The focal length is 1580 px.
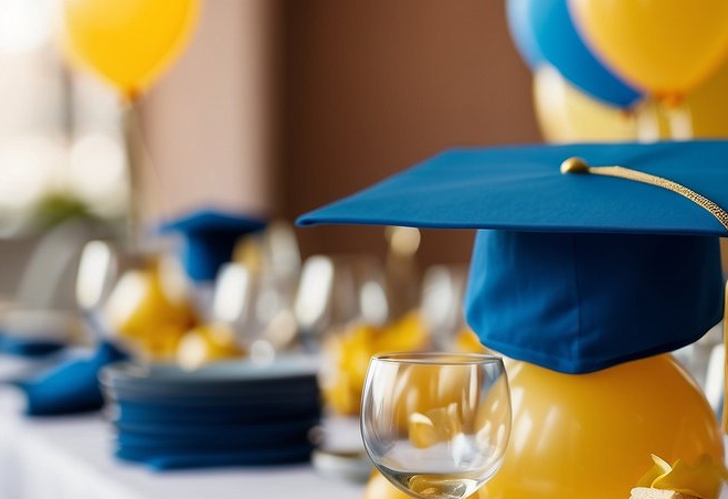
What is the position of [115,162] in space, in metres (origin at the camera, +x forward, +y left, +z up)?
(8.74, 1.34, 0.47)

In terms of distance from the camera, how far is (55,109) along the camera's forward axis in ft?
28.3

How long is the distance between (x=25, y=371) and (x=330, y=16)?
217 inches

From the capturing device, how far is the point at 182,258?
3.52m

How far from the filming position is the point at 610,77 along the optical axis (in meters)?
2.67

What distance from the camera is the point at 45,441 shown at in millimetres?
2136

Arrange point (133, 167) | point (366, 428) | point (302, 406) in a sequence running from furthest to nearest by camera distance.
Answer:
1. point (133, 167)
2. point (302, 406)
3. point (366, 428)

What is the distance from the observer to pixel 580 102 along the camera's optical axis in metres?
2.96

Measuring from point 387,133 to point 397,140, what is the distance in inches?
2.7

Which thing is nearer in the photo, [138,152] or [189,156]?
[138,152]

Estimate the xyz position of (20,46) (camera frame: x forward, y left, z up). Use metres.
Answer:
(8.54, 1.80, 1.06)

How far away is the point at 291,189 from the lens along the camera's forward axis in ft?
27.0

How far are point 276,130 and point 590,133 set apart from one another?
5.22 metres

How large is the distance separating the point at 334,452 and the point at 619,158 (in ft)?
2.36

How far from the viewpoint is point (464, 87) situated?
8.53 meters

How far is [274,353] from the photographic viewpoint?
270 centimetres

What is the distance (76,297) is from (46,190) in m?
3.11

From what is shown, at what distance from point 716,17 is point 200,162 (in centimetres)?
620

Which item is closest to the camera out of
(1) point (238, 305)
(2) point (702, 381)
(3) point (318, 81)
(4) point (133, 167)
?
(2) point (702, 381)

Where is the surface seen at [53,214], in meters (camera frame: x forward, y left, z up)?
(8.06, 1.55, 0.17)

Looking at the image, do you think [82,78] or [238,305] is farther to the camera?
[82,78]

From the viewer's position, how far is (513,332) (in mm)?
1193

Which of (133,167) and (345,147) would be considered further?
(345,147)
